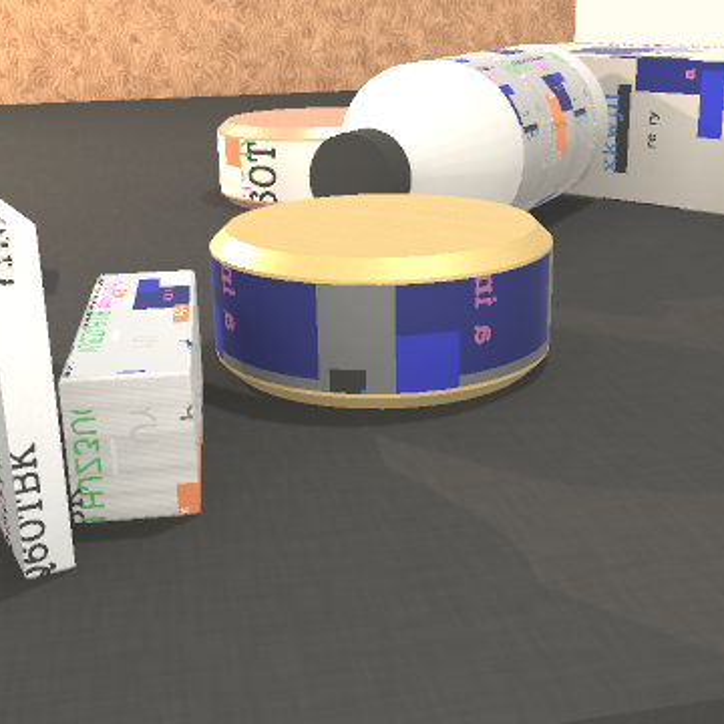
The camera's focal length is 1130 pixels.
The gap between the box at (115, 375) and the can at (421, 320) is 0.5 centimetres.
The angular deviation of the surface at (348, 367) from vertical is 0°.
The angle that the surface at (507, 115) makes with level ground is 63°.
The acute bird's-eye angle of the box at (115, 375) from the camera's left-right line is 83°.
